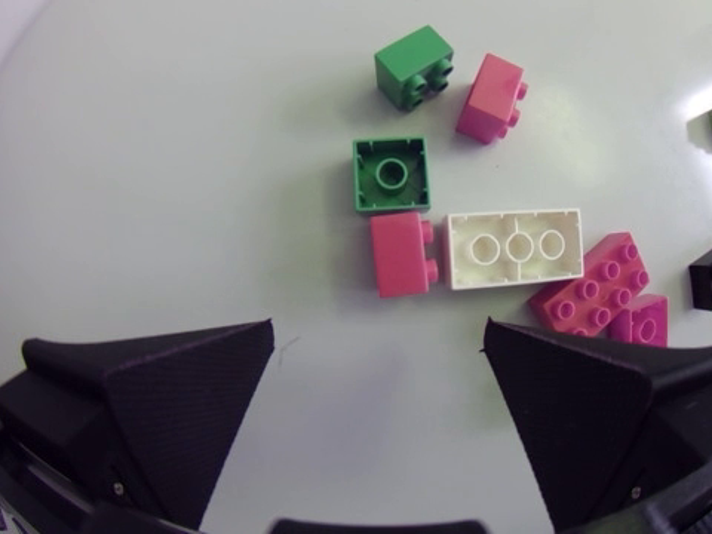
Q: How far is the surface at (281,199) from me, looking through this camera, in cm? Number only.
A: 16.3
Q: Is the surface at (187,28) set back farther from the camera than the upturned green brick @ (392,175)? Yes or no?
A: yes
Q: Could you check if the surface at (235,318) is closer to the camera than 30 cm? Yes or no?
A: yes
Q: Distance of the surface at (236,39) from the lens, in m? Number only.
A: 0.164
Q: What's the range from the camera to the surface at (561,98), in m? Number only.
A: 0.144
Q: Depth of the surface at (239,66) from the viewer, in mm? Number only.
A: 164
